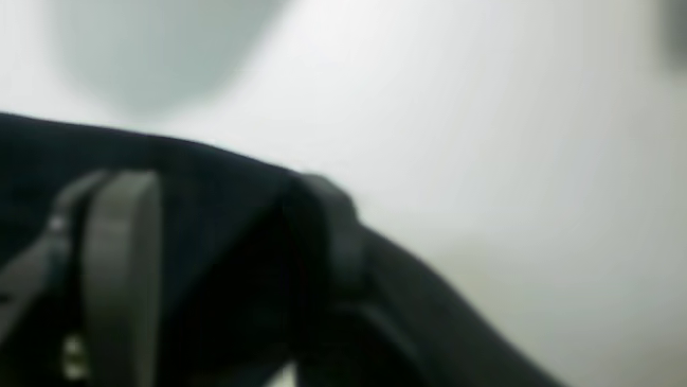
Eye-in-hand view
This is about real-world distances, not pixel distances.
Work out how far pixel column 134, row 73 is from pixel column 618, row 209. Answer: Approx. 0.145 meters.
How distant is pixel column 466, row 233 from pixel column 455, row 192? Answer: Approx. 0.012 meters.
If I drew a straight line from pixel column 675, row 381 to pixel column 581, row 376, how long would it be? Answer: Approx. 0.026 meters.
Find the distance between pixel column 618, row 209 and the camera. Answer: Approx. 0.184 meters.
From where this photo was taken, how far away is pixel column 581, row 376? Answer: Approx. 0.176 meters.
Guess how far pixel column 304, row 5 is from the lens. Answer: Approx. 0.176 meters.
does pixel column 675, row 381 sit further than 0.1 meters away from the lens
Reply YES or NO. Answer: YES.
